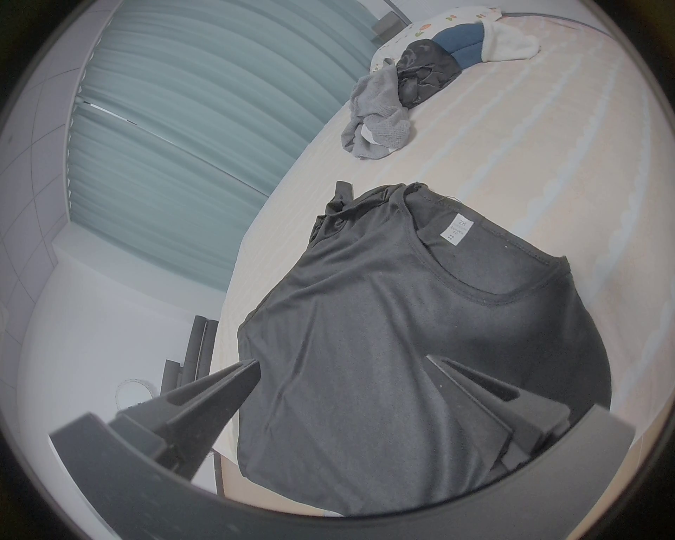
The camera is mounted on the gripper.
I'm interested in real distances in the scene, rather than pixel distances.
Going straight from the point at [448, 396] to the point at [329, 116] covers 1623 mm.
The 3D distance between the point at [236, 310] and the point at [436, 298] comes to 740 mm.
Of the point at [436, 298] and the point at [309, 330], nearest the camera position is the point at [436, 298].
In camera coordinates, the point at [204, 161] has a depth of 1161 mm.
